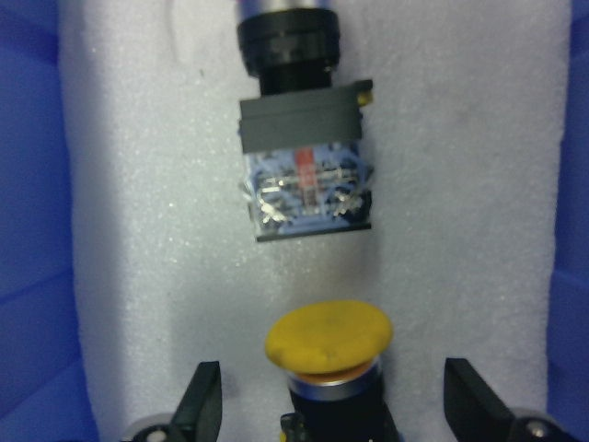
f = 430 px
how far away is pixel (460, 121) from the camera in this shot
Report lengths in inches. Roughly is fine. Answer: 6 in
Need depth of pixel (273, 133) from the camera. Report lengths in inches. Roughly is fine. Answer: 5 in
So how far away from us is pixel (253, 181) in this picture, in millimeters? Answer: 121 mm
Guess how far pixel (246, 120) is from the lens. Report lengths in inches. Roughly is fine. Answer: 5 in
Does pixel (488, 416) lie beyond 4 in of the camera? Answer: Yes
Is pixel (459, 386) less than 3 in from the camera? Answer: No
